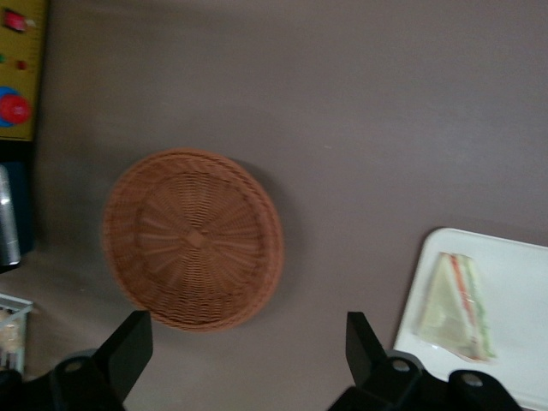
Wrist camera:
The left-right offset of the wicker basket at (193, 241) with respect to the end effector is 12 cm to the left.
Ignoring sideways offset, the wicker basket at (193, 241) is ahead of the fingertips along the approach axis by 38 cm.
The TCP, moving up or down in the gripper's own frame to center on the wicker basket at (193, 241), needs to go 6 cm down.
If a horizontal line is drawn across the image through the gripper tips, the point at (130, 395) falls below it.
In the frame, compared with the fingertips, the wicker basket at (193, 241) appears higher.
